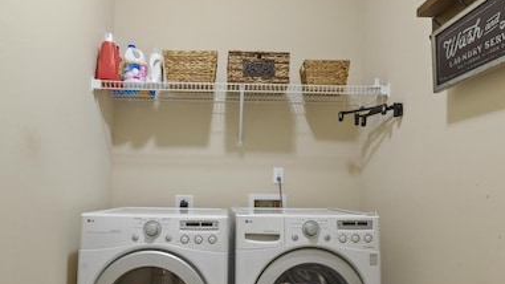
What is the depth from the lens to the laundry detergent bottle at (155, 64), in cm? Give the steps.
Edge pixels: (156, 49), (155, 83)
True span across the line of sight ≈ 20.0 cm
Apparent span = √((156 - 155)² + (83 - 49)²) = 34 px
Focal length ≈ 370 px
Distance = focal length · true span / apparent span = 370 · 20.0 / 34 = 217.6 cm
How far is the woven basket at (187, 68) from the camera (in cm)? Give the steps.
Edge pixels: (163, 66), (217, 67)
True span across the line of sight ≈ 30.8 cm
Apparent span = √((217 - 163)² + (67 - 66)²) = 54 px
Distance = focal length · true span / apparent span = 370 · 30.8 / 54 = 211.0 cm
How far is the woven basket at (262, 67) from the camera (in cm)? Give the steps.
Edge pixels: (226, 66), (290, 68)
True span across the line of sight ≈ 36.2 cm
Apparent span = √((290 - 226)² + (68 - 66)²) = 64 px
Distance = focal length · true span / apparent span = 370 · 36.2 / 64 = 209.3 cm
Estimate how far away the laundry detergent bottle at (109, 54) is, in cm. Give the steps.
Edge pixels: (110, 32), (107, 81)
True span across the line of sight ≈ 26.7 cm
Apparent span = √((110 - 107)² + (81 - 32)²) = 49 px
Distance = focal length · true span / apparent span = 370 · 26.7 / 49 = 201.6 cm
